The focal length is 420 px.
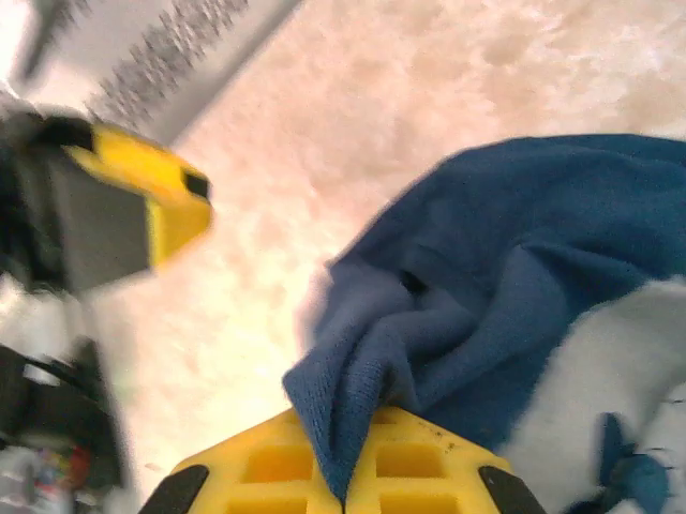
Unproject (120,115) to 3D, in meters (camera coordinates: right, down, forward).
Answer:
(-0.313, -0.206, 0.588)

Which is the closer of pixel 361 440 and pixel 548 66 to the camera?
pixel 361 440

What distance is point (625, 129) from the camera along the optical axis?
11.04 inches

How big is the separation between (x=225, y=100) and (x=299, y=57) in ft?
0.411

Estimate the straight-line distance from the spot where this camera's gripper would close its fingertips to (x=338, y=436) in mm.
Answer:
22

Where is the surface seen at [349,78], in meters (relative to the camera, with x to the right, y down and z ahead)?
(0.007, -0.199, 0.457)

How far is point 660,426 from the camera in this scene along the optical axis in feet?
0.595

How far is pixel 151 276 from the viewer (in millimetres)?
496

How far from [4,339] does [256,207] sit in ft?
1.604

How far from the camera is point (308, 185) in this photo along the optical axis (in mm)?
420

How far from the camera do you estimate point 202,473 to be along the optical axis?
6.2cm

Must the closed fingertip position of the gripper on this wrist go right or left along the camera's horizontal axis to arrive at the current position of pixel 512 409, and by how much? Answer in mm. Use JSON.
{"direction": "right", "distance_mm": 84}

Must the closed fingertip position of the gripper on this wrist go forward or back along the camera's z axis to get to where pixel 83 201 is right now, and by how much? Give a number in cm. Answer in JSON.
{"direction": "forward", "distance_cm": 7.2}

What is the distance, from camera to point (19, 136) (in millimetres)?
173

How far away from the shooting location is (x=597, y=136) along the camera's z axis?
0.279 m

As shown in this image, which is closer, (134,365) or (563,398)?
(563,398)

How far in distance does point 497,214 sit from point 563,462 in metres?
0.151

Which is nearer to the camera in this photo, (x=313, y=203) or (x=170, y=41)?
(x=313, y=203)

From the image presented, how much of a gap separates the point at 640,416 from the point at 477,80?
287mm

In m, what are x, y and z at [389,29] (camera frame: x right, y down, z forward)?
(0.051, -0.254, 0.457)

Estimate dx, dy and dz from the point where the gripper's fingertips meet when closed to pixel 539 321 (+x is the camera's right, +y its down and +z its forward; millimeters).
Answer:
(96, -6, 113)

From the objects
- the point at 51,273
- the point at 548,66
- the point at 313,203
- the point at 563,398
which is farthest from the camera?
the point at 313,203

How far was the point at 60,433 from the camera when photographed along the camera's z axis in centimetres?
39.6

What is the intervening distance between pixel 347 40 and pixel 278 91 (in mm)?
103

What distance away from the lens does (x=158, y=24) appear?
1.809ft

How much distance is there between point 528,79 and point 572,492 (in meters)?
0.295

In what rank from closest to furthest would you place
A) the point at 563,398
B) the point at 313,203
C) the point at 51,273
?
the point at 51,273 < the point at 563,398 < the point at 313,203
